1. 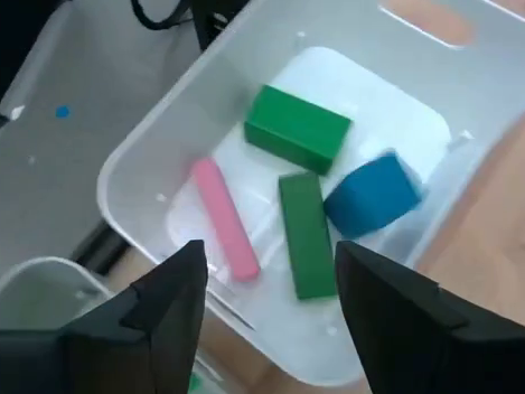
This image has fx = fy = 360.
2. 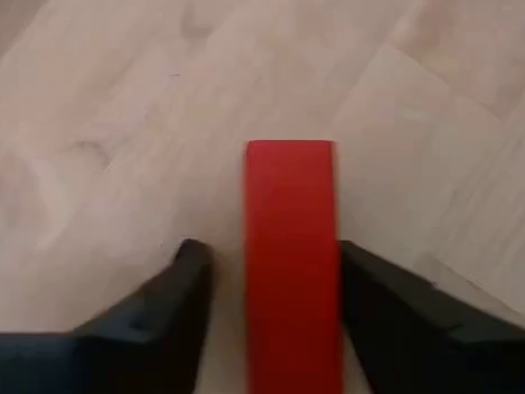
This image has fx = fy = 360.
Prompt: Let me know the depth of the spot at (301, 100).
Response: 9.8 cm

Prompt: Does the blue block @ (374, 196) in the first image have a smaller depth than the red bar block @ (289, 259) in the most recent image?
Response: Nope

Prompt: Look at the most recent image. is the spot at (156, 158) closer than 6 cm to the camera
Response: Nope

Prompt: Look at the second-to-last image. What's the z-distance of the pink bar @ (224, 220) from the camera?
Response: 21.1 cm

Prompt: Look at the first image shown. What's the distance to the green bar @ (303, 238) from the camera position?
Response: 21.0 cm

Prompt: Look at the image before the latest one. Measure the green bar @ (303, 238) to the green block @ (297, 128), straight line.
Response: 6.4 cm

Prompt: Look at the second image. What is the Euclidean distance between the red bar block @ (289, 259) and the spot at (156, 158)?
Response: 4.3 cm

